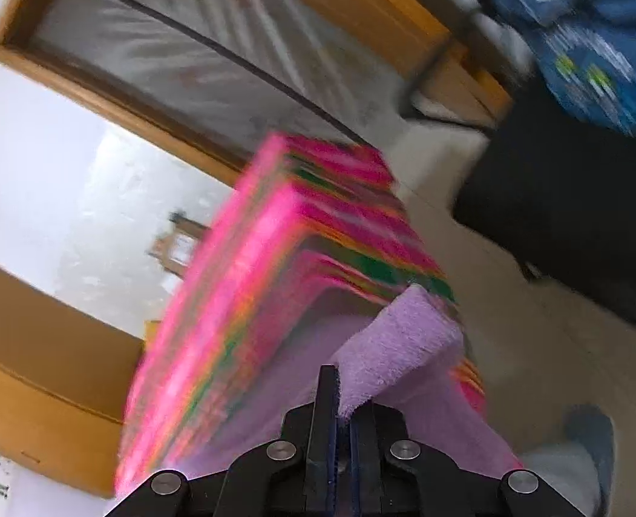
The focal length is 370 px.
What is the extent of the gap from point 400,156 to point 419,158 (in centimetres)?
16.4

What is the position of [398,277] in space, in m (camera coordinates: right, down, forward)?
(0.069, 0.016, 0.315)

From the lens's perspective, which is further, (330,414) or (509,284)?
(509,284)

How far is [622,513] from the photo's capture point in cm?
38.3

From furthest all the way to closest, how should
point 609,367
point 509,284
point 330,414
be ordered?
point 509,284 → point 609,367 → point 330,414

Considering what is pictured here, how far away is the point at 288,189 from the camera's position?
1.281ft

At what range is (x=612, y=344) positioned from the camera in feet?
1.893

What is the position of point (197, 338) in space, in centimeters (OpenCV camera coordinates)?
(-15.1, 9.7, 44.3)

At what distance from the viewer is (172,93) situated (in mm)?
1505

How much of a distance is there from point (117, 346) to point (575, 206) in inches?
72.17

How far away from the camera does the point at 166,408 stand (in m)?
0.445

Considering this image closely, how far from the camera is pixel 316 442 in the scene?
0.261ft

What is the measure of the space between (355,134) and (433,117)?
1214mm

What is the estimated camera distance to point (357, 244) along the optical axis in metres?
0.328

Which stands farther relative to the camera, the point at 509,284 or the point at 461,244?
the point at 461,244

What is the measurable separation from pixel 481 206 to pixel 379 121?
1.351m

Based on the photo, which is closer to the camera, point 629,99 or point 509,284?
point 629,99

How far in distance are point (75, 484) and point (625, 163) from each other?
2158 mm

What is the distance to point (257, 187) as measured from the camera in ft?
1.766

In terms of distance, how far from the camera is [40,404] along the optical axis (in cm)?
110.7

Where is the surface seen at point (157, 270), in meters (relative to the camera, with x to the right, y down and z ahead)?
(-0.723, 0.049, 1.582)

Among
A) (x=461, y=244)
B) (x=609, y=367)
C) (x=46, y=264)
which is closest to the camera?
(x=609, y=367)

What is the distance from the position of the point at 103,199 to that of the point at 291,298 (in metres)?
1.466
